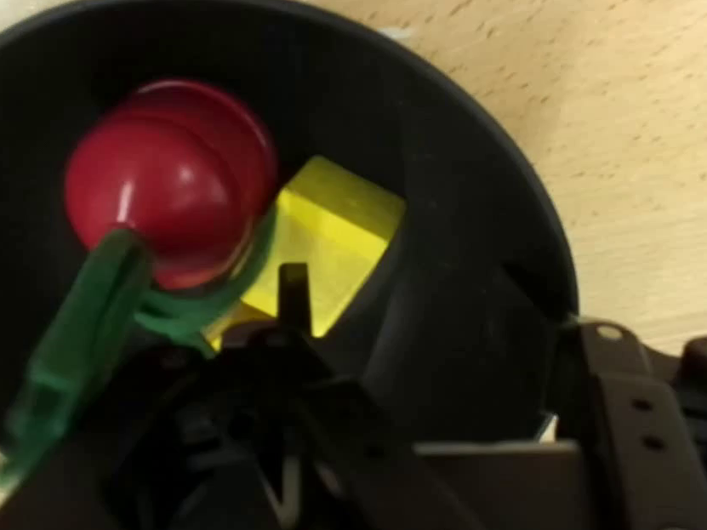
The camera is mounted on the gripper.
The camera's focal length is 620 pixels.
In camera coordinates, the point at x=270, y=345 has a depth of 12 cm.
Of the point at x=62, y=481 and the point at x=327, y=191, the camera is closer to the point at x=62, y=481.
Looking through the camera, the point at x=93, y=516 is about 8 cm away.
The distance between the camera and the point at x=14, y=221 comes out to 18 cm.
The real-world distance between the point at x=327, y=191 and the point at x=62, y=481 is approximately 11 cm.
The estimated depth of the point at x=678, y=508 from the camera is 7 cm.
